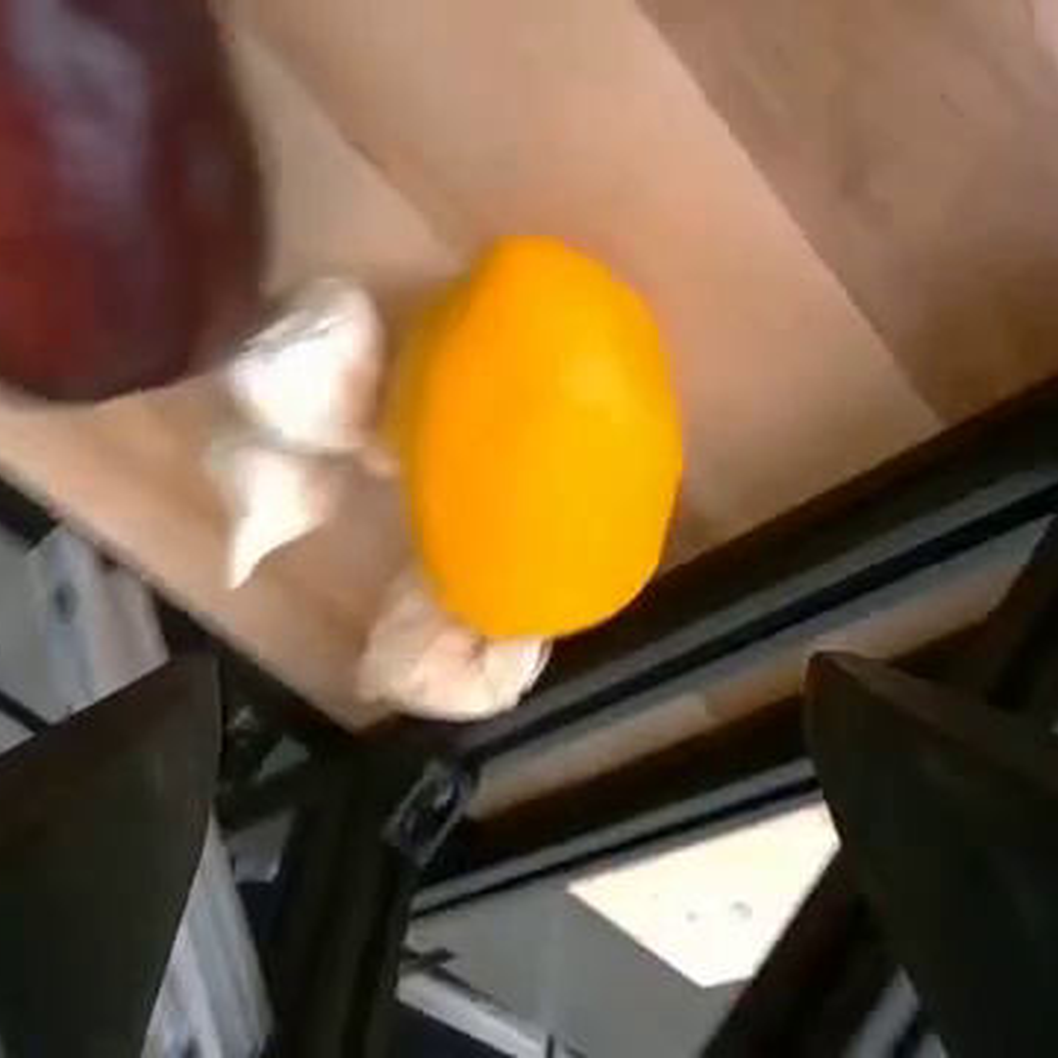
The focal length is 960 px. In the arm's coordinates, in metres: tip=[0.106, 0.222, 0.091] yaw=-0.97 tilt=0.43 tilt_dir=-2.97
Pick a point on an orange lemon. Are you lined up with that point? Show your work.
Orange lemon: at (545, 436)
Going straight down, the gripper lands at: (592, 354)
Error right in the picture: about -0.006 m
Error up in the picture: about -0.012 m
Picture right, in the arm's axes = (cos(yaw), sin(yaw)) = (cos(-0.97), sin(-0.97)) = (0.565, -0.825)
Picture up, in the arm's axes = (-sin(yaw), cos(yaw)) = (0.825, 0.565)
Move = error right * picture right + error up * picture up = -0.006 * (0.565, -0.825) + (-0.012) * (0.825, 0.565) = (-0.013, -0.002) m
New position = tip + move = (0.106, 0.222) + (-0.013, -0.002) = (0.093, 0.220) m
Length of the move = sqrt((-0.013)^2 + (-0.002)^2) = 0.013 m
Lined up (within 0.02 m)? 0.013 < 0.02, so yes
